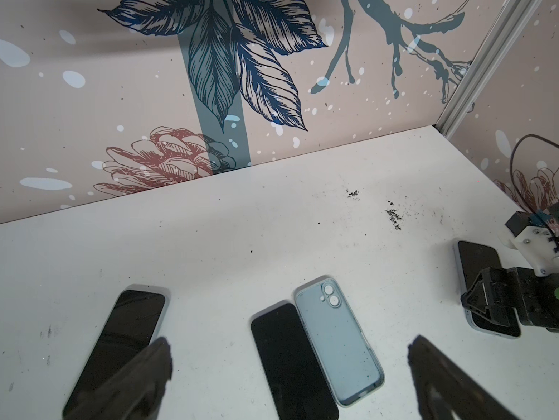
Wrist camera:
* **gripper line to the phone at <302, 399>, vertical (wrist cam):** 25 centimeters down
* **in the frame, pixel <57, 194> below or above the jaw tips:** above
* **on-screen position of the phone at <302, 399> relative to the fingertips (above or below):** below
